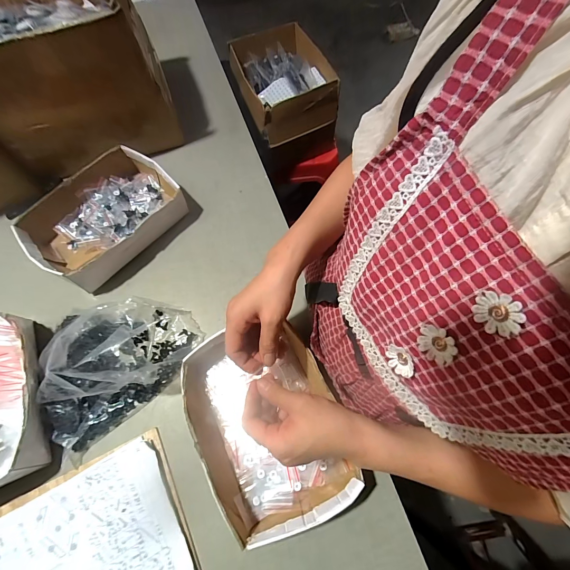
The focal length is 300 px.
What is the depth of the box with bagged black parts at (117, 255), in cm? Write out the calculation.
Edge pixels: (40, 268), (161, 167)
Physical span ≈ 28.8 cm
Apparent span = √((161 − 40)² + (268 − 167)²) = 158 px
Distance from the camera = focal length × physical span ÷ apparent span = 300 × 28.8 ÷ 158 = 54.7 cm
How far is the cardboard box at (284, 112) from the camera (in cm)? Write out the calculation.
Edge pixels: (265, 30), (307, 134)
Physical span ≈ 35.6 cm
Apparent span = √((307 − 265)² + (134 − 30)²) = 112 px
Distance from the camera = focal length × physical span ÷ apparent span = 300 × 35.6 ÷ 112 = 95.4 cm
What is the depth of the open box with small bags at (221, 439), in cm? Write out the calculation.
Edge pixels: (221, 330), (297, 533)
Physical span ≈ 30.3 cm
Apparent span = √((297 − 221)² + (533 − 330)²) = 217 px
Distance from the camera = focal length × physical span ÷ apparent span = 300 × 30.3 ÷ 217 = 41.9 cm
